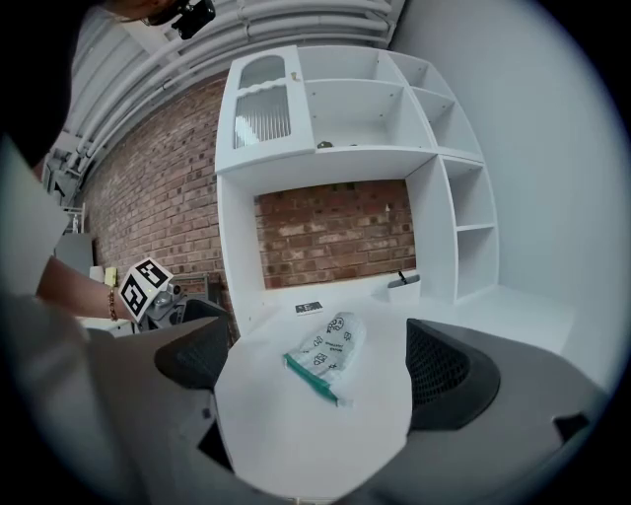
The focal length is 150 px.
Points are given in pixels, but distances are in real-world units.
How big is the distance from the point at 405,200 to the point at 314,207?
476 millimetres

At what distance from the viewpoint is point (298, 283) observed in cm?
70.6

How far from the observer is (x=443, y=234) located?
16.47 inches

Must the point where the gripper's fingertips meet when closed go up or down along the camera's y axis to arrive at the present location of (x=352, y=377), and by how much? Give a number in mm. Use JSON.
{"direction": "down", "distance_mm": 187}

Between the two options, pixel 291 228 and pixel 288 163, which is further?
pixel 291 228

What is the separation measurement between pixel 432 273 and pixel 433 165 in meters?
0.401

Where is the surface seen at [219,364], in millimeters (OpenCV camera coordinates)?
(-54, 65, 63)

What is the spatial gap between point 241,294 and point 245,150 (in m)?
0.435

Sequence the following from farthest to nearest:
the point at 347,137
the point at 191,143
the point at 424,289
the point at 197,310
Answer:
1. the point at 191,143
2. the point at 347,137
3. the point at 424,289
4. the point at 197,310

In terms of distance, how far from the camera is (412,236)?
2.259 ft

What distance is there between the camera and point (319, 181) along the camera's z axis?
22.80 inches

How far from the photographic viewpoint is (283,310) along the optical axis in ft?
1.900

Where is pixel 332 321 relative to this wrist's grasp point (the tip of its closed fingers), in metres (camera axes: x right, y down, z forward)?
(0.050, 0.121, 0.236)

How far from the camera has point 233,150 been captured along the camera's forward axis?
35.9cm

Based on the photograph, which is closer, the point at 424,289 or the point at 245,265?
the point at 245,265

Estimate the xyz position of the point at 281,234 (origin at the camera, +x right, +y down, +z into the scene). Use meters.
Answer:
(-0.161, -0.074, 0.695)

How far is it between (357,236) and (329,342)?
0.505 m

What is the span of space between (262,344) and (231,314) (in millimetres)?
486

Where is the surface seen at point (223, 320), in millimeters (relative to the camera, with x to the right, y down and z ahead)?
(-58, 45, 81)

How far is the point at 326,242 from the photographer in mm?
695

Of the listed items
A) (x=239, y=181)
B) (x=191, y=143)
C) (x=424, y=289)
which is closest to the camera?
(x=239, y=181)

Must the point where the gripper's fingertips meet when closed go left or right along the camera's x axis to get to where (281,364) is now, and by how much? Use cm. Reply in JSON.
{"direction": "left", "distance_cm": 6.9}

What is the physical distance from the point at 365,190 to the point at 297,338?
2.245 feet

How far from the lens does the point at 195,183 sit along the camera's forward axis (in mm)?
685

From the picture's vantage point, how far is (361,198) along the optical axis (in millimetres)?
683

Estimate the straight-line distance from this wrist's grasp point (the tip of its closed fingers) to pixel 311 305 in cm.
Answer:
51.1

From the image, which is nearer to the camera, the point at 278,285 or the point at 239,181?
the point at 239,181
